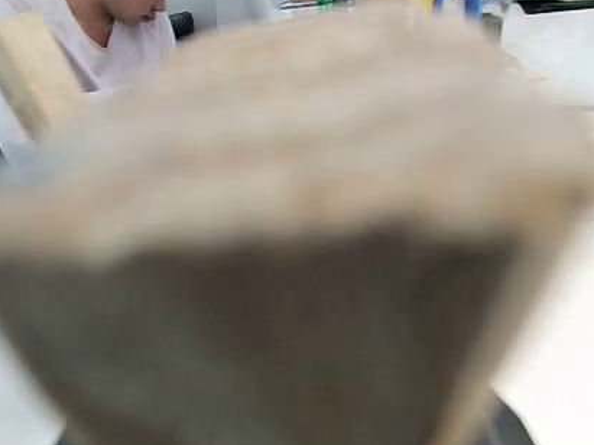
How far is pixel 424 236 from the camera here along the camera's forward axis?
41 millimetres

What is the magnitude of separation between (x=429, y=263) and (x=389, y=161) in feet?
0.038

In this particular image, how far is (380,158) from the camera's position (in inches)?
1.84

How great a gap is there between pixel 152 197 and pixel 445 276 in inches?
1.16

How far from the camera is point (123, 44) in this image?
108.3 centimetres

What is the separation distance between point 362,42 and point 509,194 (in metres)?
0.033

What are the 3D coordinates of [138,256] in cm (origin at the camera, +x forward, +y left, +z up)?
(4.0, 1.5, -0.3)

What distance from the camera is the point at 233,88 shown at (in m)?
0.058

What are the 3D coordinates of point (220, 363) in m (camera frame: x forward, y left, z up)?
(0.044, 0.008, -0.014)

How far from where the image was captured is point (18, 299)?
0.131 ft

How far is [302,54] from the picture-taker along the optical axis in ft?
0.208

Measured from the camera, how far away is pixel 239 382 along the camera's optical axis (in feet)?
0.146

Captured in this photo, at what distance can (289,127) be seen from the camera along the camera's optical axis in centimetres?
5.1

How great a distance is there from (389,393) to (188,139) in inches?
1.41

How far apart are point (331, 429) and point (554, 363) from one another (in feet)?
0.983

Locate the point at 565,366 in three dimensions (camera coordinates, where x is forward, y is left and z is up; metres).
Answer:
(0.283, -0.175, -0.094)

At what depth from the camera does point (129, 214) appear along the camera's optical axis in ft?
0.138
